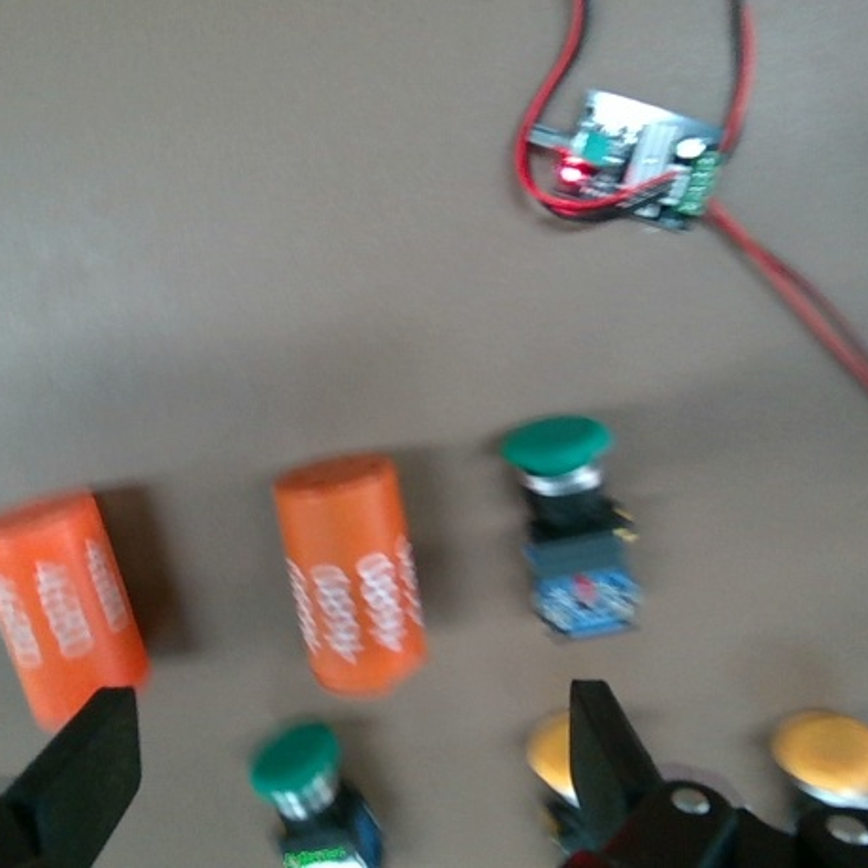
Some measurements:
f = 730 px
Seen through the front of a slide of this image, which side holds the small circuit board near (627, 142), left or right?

right

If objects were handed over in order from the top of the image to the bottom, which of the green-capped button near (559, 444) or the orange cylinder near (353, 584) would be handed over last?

the orange cylinder

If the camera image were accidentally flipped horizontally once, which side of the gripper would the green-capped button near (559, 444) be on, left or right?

left

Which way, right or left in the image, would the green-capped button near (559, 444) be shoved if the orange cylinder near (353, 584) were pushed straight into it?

right

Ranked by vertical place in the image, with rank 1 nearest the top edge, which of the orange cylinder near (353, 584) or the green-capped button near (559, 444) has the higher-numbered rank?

the orange cylinder

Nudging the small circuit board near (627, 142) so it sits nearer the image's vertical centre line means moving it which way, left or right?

left

